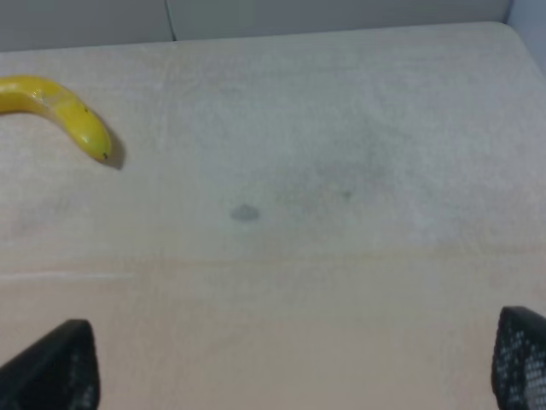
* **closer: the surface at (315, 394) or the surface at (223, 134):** the surface at (315, 394)
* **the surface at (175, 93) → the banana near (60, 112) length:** 13.3cm
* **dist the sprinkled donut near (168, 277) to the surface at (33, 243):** can't see any sprinkled donut
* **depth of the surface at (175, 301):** 40.3cm
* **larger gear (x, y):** not in the image
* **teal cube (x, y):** no teal cube in this image
